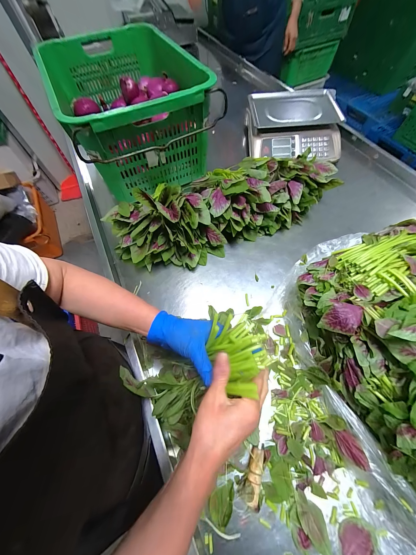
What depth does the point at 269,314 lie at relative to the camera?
1.783ft

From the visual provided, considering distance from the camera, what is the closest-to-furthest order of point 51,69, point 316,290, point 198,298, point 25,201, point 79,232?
1. point 316,290
2. point 198,298
3. point 51,69
4. point 25,201
5. point 79,232

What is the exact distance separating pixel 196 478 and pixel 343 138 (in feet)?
3.942

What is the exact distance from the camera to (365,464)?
0.366m

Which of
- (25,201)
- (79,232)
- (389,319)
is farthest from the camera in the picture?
(79,232)

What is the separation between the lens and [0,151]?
1.313m

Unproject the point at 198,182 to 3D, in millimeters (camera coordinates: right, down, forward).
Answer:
(-28, -287, 619)

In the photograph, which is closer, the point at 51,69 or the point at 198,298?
the point at 198,298

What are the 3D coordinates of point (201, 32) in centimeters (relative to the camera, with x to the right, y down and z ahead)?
(-3.8, -135.9, 113.3)

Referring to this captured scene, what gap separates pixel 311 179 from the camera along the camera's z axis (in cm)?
61.8

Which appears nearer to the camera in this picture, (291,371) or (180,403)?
(180,403)

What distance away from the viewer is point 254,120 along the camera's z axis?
0.872 m

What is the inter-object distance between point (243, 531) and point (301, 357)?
1.106 feet

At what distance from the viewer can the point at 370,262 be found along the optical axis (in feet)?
1.322

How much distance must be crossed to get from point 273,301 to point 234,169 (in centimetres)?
45.0

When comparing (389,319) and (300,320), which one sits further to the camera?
(300,320)

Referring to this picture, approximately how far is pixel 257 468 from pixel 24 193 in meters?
1.916

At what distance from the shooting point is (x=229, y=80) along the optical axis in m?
1.122

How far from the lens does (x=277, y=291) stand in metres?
0.568

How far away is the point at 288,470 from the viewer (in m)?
0.407

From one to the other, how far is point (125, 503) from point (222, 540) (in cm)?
23.1

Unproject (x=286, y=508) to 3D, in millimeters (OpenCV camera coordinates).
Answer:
(151, 442, 390)

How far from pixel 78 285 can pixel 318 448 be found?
56.7 centimetres
